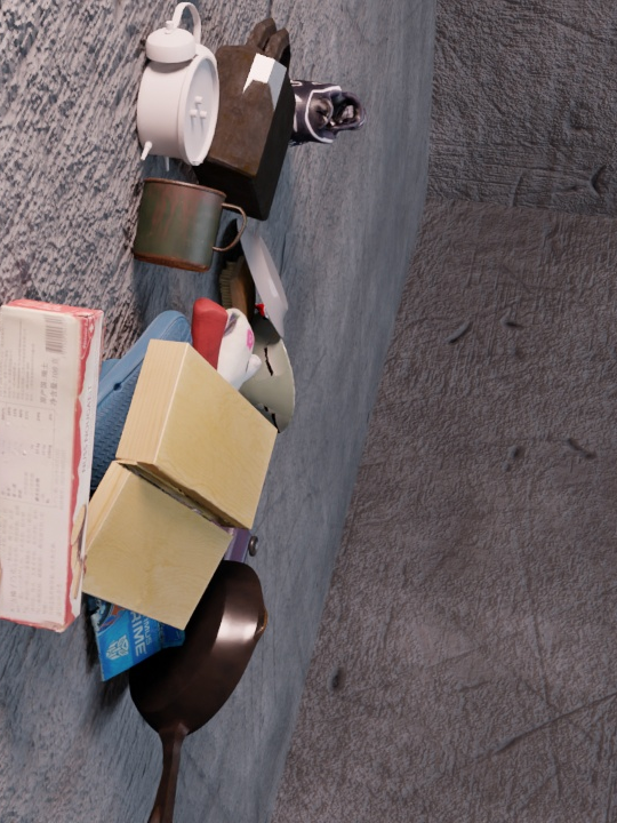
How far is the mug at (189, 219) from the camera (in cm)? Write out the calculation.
Edges: (137, 214), (242, 235)
Physical span ~ 10.9 cm
Span in the image = sqrt((242 - 137)**2 + (235 - 214)**2) = 107 px
Focal length ~ 1050 px
Distance from the camera = focal length * physical span / span in the image = 1050 * 10.9 / 107 = 107.0 cm
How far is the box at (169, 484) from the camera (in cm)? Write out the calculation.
Edges: (193, 347), (97, 598)
Physical span ~ 27.6 cm
Span in the image = sqrt((193 - 97)**2 + (598 - 347)**2) = 269 px
Distance from the camera = focal length * physical span / span in the image = 1050 * 27.6 / 269 = 107.7 cm
